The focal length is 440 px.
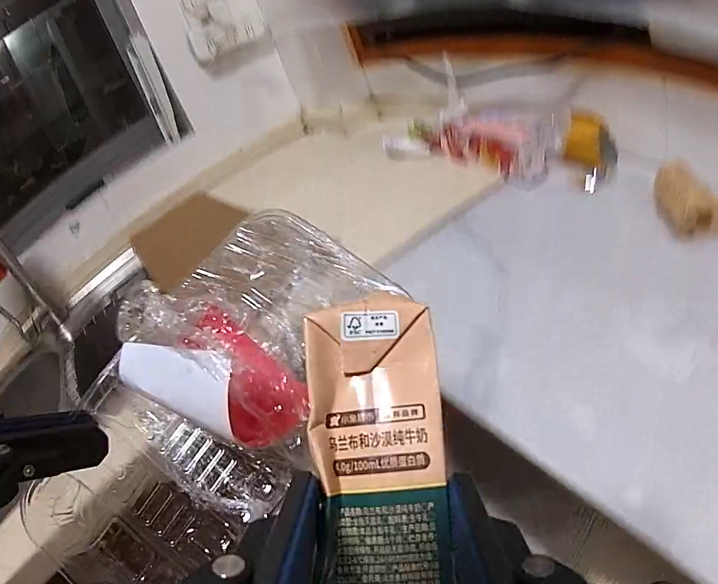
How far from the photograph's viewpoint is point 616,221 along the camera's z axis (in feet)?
1.155

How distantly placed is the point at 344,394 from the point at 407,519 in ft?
0.122

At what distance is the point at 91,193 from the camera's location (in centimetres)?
73.7

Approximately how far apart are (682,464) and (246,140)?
848 mm

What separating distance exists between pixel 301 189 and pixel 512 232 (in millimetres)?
329

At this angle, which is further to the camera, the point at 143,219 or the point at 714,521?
the point at 143,219

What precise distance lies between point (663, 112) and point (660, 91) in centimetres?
2.5

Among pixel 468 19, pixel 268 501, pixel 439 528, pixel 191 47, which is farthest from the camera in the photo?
pixel 191 47

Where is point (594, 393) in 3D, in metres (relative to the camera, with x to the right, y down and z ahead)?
(0.144, 0.058, 0.232)

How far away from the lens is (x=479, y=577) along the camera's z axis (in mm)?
68

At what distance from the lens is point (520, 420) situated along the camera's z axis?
0.236 metres

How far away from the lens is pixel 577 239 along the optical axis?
34.8 centimetres

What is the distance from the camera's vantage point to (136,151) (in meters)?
0.782

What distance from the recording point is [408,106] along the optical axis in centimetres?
70.2

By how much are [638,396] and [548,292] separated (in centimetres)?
11.1

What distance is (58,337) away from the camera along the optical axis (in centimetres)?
58.6

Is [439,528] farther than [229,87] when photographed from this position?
No

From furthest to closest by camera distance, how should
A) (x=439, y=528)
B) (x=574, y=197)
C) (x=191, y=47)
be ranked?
(x=191, y=47)
(x=574, y=197)
(x=439, y=528)

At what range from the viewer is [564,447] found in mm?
213

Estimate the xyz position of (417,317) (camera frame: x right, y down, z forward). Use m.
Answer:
(0.017, 0.007, 0.123)

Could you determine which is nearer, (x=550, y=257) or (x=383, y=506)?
(x=383, y=506)

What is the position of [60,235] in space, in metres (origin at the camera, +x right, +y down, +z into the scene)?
(-0.547, -0.129, 0.664)

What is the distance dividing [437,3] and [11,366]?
0.853 meters
